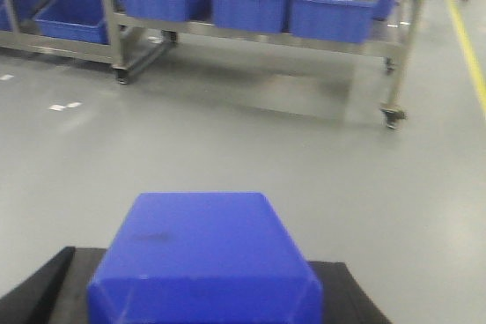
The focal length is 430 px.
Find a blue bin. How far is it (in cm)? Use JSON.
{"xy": [342, 21], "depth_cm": 181.3}
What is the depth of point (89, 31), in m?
2.390
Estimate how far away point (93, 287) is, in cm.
8.9
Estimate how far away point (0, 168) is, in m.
1.848
